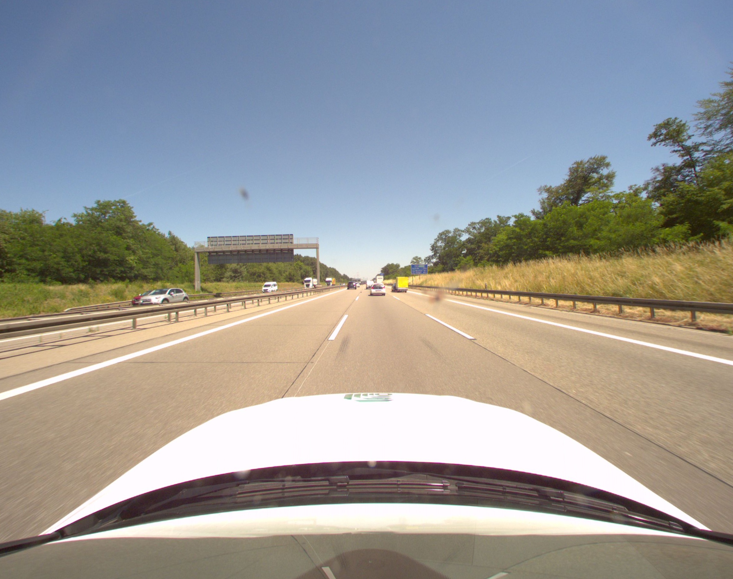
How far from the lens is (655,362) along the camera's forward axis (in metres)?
5.35

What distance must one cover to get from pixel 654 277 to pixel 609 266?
14.5ft

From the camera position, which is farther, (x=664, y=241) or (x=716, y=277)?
(x=664, y=241)

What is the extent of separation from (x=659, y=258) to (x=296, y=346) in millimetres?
18015

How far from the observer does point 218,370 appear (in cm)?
503

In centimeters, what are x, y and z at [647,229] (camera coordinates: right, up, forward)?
(2284, 485, 2420)

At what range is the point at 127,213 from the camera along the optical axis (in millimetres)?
47002

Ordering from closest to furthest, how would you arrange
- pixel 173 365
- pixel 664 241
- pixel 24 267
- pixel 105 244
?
pixel 173 365 → pixel 664 241 → pixel 24 267 → pixel 105 244

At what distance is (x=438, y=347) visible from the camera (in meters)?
6.76

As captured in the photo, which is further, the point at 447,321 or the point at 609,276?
the point at 609,276

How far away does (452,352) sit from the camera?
6168mm

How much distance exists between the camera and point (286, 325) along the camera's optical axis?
10419 mm

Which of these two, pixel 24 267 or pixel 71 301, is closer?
pixel 71 301

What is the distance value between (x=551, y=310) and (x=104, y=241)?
49.4 m

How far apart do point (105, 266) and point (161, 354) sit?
4591 centimetres

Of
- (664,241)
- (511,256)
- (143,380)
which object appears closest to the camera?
(143,380)

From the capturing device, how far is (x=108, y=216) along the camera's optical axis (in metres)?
47.9

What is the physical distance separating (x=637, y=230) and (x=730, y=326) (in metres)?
20.9

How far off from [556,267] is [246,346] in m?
21.9

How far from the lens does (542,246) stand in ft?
128

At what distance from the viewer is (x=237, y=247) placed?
156 ft

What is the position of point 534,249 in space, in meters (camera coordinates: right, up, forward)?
(22.32, 5.34, 39.53)

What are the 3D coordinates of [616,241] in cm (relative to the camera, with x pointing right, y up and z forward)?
(2155, 414, 2565)
